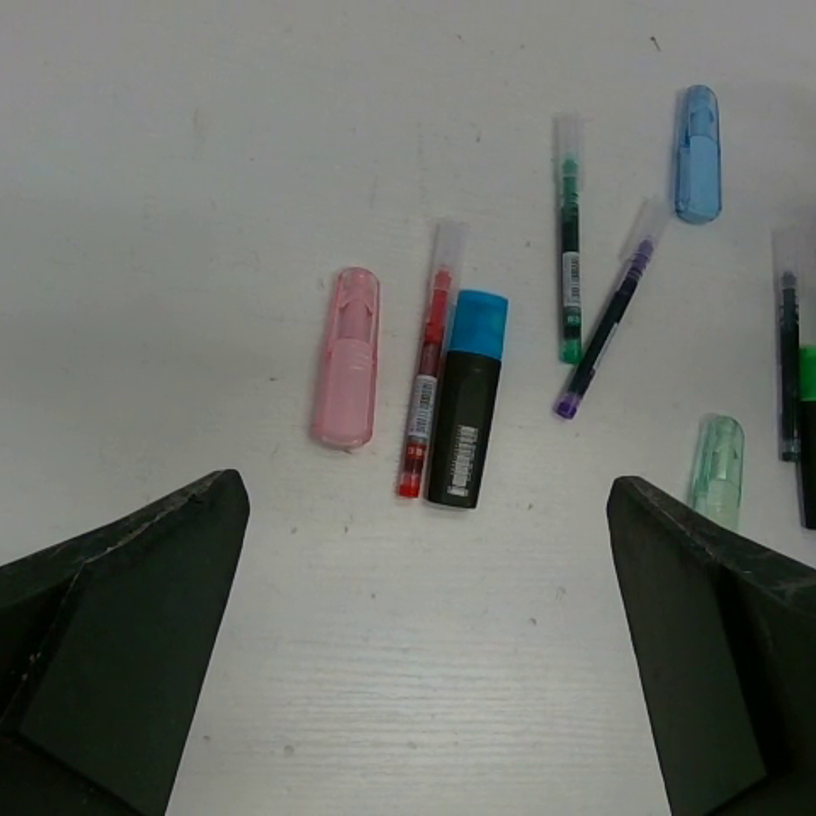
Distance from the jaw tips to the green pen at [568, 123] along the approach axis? Around 28.2 centimeters
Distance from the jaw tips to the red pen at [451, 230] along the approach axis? Around 20.9 centimeters
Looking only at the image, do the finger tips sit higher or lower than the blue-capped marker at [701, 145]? Lower
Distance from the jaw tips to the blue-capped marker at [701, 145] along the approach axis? Around 28.1 centimeters
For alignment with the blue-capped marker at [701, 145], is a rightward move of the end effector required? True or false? True
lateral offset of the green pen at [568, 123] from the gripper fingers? Right: 7.1 centimeters
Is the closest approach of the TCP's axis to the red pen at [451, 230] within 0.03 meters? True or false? False
